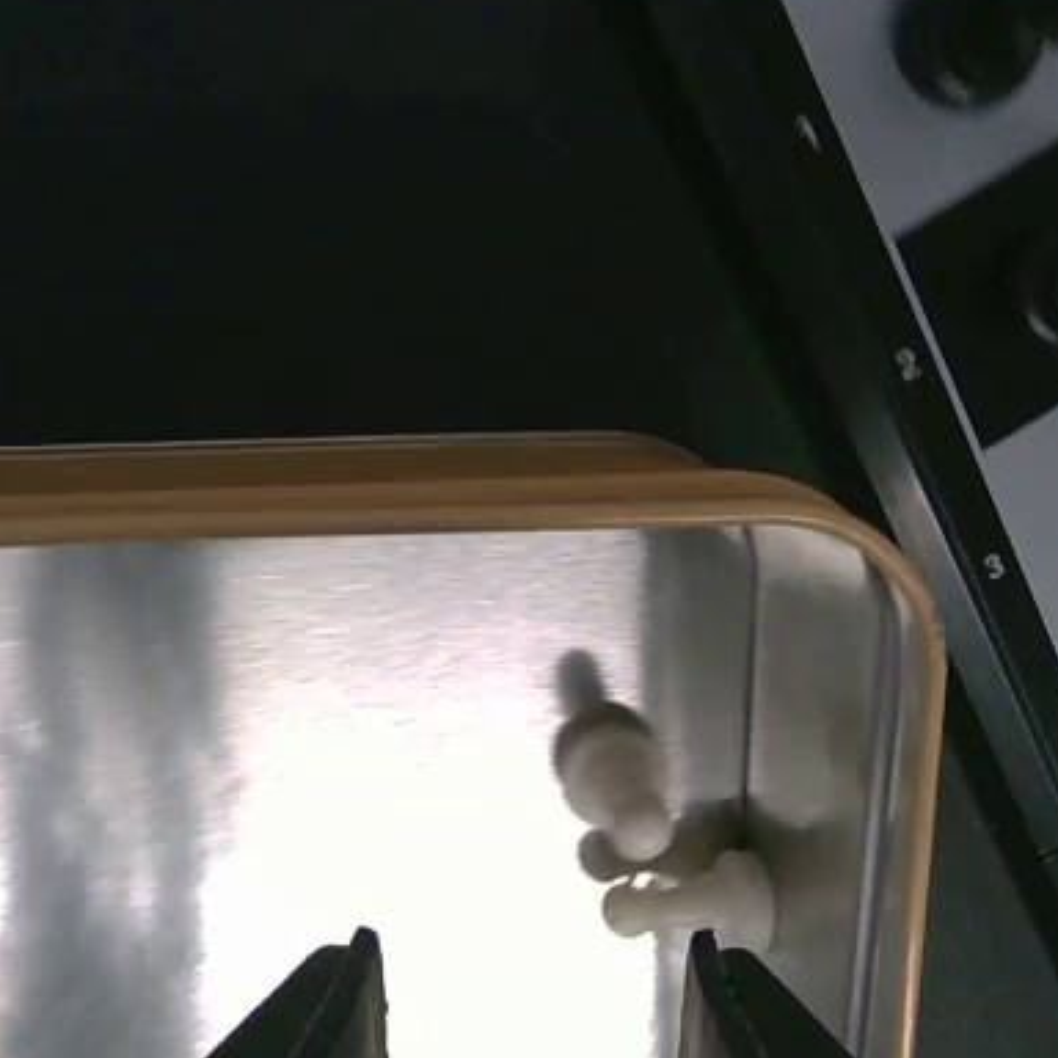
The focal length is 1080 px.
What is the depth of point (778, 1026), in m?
0.076
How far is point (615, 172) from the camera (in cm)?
14.2
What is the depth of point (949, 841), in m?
0.163
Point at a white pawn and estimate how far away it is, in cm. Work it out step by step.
Position in the image: (731, 899)
Opposite edges: (614, 884), (773, 904)
Size in the image = sqrt((773 - 614)^2 + (904 - 884)^2) = 160 px
Real size ≈ 2.5 cm
Depth = focal length * real size / size in the image = 1080 * 2.5 / 160 = 16.9 cm
